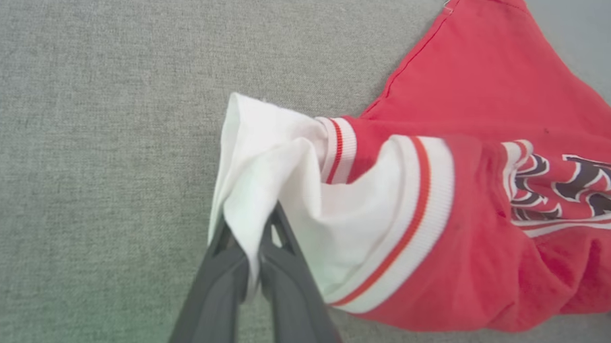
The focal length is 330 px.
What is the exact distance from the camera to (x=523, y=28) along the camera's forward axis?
0.303m

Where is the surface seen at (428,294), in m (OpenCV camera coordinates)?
(0.039, 0.039, 0.114)

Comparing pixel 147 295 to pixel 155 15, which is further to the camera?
pixel 155 15

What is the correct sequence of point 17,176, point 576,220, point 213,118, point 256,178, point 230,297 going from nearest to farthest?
point 230,297, point 256,178, point 17,176, point 213,118, point 576,220

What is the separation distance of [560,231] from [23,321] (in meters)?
0.232

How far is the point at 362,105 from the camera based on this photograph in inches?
7.55

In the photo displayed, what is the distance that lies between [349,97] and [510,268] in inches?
4.32

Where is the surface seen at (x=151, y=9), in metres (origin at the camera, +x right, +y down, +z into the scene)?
(-0.087, -0.093, 0.172)

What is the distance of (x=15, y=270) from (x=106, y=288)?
0.031 meters

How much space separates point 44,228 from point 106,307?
37 mm

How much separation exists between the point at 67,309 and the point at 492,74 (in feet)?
0.964

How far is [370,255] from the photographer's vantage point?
107mm

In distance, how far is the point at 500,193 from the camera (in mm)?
163

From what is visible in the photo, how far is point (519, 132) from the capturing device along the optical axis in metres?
0.221

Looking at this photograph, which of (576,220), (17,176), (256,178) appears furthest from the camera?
(576,220)

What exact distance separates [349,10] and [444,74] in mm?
80

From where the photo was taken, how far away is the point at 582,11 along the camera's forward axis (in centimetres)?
49.6

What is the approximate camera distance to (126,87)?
0.144 metres

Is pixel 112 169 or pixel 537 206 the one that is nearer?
pixel 112 169

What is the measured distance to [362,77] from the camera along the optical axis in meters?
0.203

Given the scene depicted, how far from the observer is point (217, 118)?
15.5 cm

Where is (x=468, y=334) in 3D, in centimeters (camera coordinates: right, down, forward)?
(7.5, 7.5, 16.7)

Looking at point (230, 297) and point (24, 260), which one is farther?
point (24, 260)
